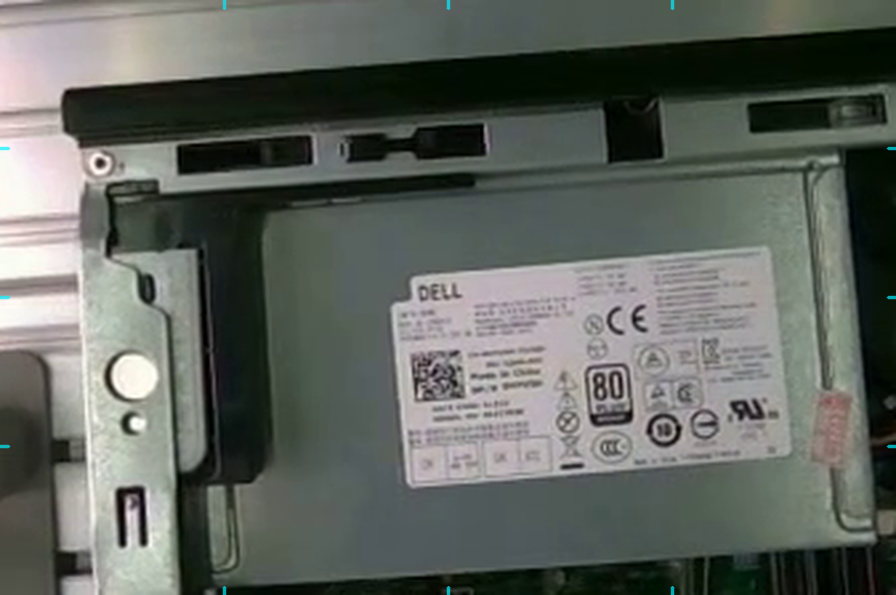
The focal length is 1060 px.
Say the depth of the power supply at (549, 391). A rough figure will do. Around 8 inches
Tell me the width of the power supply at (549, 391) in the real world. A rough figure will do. Around 3 inches
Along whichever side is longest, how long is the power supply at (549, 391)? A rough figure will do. Around 5 inches
